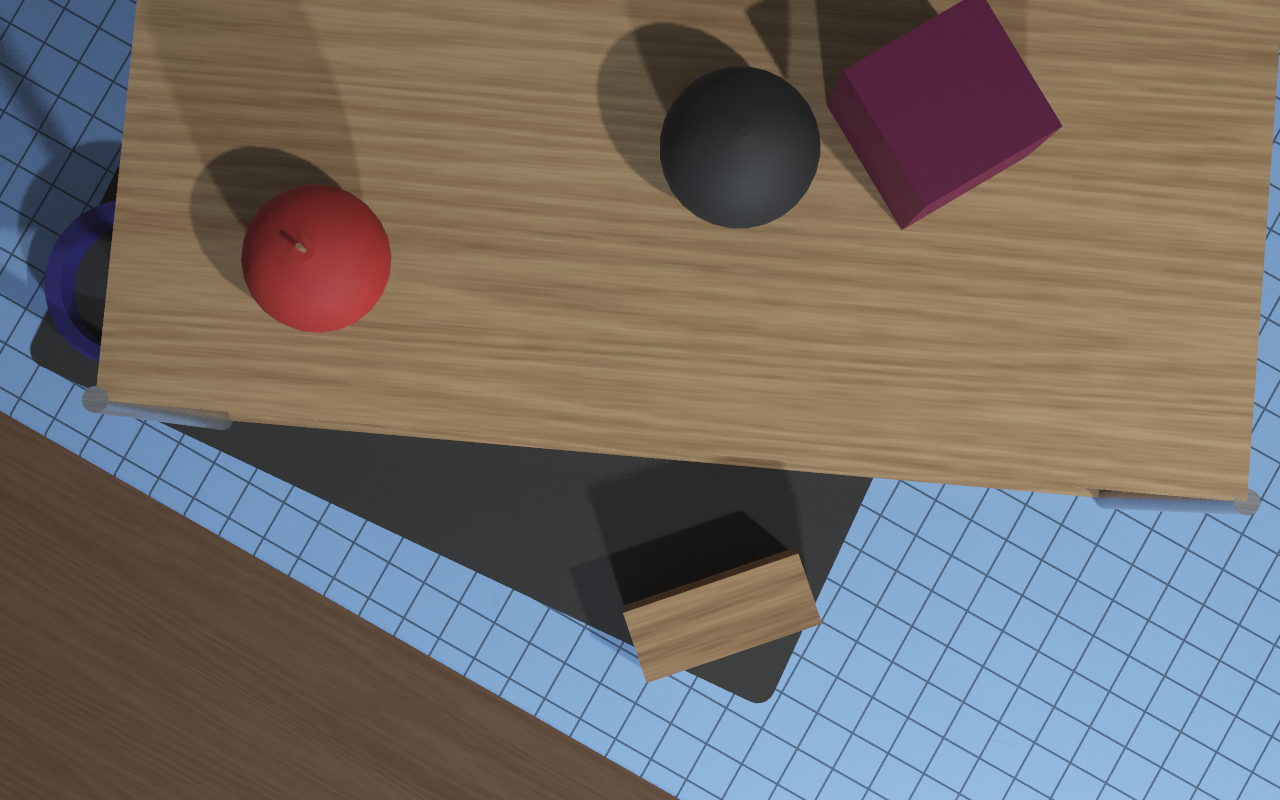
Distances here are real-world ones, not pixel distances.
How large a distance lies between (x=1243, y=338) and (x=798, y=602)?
10.89 inches

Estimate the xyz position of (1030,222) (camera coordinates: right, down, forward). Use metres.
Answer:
(0.169, -0.077, 0.756)

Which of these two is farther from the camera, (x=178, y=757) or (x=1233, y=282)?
(x=178, y=757)

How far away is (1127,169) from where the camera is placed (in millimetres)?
757

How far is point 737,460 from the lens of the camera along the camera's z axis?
0.974 m

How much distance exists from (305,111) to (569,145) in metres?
0.116

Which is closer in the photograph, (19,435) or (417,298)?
(417,298)

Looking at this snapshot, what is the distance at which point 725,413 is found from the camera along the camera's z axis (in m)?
0.752

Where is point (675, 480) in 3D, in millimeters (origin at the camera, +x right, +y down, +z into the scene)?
(20, 45, 980)

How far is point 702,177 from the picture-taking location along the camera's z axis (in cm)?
69.9

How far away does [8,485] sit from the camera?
1699 mm

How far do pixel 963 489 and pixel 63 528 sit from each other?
1.035m

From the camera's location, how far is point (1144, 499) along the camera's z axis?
88.3 centimetres

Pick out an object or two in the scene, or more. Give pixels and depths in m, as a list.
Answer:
- block [721,615]: 0.919 m

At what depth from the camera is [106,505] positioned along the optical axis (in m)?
1.698

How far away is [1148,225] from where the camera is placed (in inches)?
29.77

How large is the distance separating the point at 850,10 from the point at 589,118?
0.123 metres
